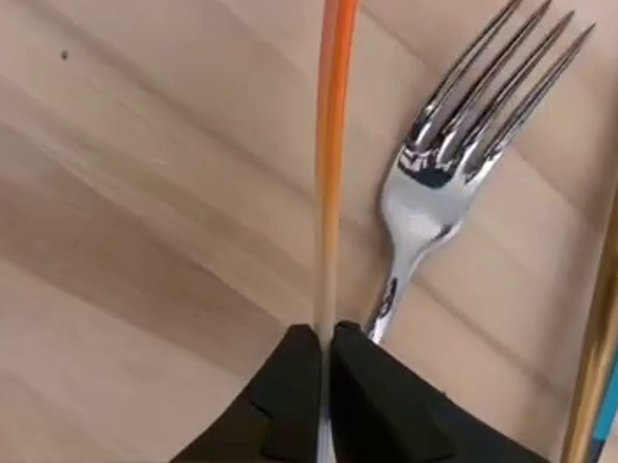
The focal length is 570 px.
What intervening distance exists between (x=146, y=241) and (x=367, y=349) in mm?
58

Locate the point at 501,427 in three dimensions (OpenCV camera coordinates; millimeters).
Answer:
(51, 53, 154)

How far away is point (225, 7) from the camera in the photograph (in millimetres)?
118

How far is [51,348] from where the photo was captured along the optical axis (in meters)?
0.125

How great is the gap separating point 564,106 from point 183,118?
8.9cm

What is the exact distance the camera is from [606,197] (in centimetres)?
14.6

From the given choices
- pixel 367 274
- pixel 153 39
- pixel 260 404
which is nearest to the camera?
pixel 260 404

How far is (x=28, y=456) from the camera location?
0.423ft

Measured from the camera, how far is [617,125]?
14.2 cm

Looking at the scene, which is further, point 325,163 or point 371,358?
point 325,163

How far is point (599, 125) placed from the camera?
14.1cm

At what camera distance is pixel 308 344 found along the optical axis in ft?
0.312

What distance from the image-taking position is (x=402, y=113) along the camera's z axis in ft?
0.428

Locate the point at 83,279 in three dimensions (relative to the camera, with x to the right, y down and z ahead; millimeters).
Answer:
(-50, 11, 123)

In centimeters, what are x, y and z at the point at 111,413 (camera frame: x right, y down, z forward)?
(-4.7, 4.3, 13.1)

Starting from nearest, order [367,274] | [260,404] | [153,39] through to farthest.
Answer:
[260,404], [153,39], [367,274]

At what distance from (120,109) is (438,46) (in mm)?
71

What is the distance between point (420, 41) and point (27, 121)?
0.281 feet

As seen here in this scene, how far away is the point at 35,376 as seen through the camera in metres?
0.126

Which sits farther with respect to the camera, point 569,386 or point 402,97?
point 569,386

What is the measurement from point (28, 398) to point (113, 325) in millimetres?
26

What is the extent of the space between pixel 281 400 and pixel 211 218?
0.204 ft
